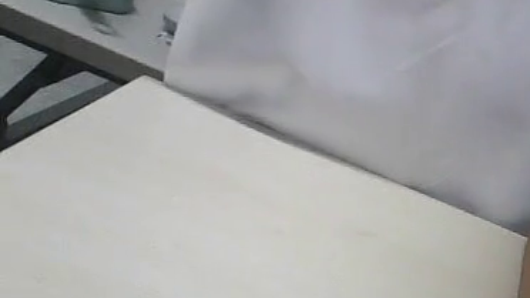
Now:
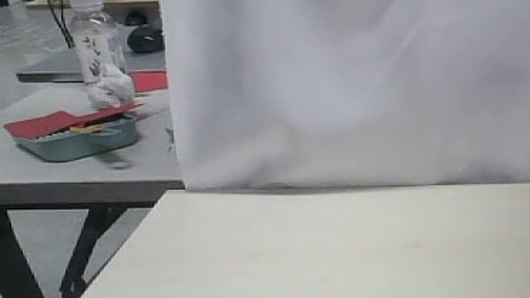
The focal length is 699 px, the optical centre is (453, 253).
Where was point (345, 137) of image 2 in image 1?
[343, 105]
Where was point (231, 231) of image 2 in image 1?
[195, 144]
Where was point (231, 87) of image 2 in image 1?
[255, 9]
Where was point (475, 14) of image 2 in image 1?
[512, 51]
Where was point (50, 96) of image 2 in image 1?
out of view
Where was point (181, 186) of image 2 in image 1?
[160, 77]
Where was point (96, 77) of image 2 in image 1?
out of view
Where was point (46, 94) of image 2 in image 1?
out of view
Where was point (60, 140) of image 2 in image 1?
out of view
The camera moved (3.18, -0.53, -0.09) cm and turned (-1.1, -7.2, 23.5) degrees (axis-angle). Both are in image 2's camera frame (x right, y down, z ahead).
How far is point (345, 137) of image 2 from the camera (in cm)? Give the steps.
Match in image 1: (343, 105)
Lens distortion: small
Without the rotation = (343, 105) rotated by (1.1, 7.2, -23.5) degrees = (377, 132)
Parallax in x = 377 − 345 = 32 px
Pixels from centre = 377 − 453 = -76 px
Depth = (focal length × move right − pixels from centre × move ahead) ÷ parallax = (699 × 3.18 − (-76) × (-0.09)) ÷ 32 = (2222.82 − 6.84) ÷ 32 = 2215.98 ÷ 32 = 69.2 cm
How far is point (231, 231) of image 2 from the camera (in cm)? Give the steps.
Match in image 1: (195, 144)
Lens distortion: small
Without the rotation = (195, 144) rotated by (1.1, 7.2, -23.5) degrees = (265, 226)
Parallax in x = 265 − 231 = 34 px
Pixels from centre = 265 − 453 = -188 px
Depth = (focal length × move right − pixels from centre × move ahead) ÷ parallax = (699 × 3.18 − (-188) × (-0.09)) ÷ 34 = (2222.82 − 16.92) ÷ 34 = 2205.9 ÷ 34 = 64.9 cm
